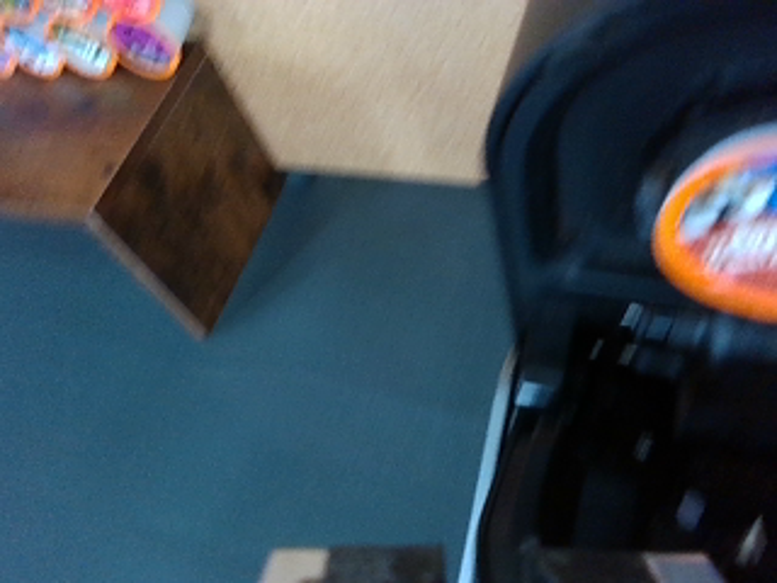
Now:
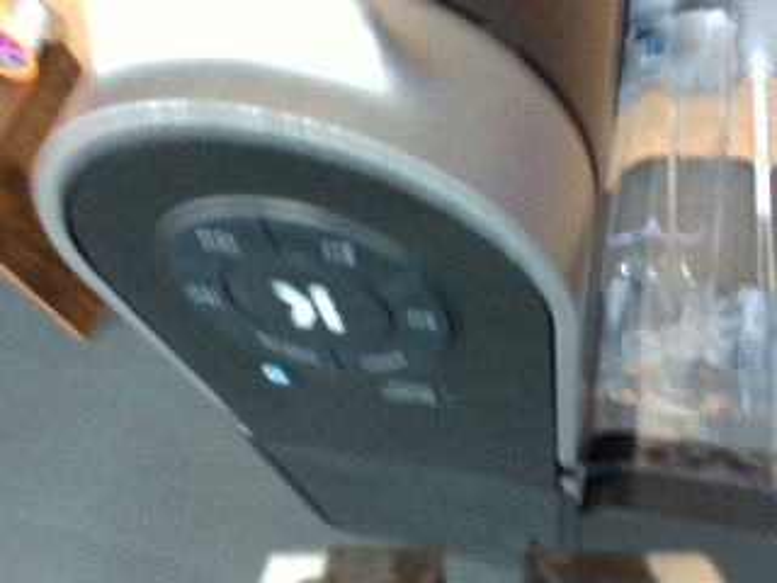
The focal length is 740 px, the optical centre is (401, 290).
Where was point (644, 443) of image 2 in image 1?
out of view
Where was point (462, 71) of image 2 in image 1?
out of view
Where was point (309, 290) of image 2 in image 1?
out of view
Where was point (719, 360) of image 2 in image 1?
out of view
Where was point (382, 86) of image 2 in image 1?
out of view
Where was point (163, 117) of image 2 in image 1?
out of view
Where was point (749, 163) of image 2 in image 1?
out of view
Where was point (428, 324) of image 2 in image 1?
out of view
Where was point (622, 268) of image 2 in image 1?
out of view
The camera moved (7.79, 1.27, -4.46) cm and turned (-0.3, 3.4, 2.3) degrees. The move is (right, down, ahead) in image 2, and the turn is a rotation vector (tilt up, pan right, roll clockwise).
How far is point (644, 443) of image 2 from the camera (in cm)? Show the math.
Same point in image 1: out of view, so can't triangulate
Estimated depth ≈ 26.0 cm
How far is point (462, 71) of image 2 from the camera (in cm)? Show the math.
Same point in image 1: out of view, so can't triangulate
Estimated depth ≈ 13.0 cm
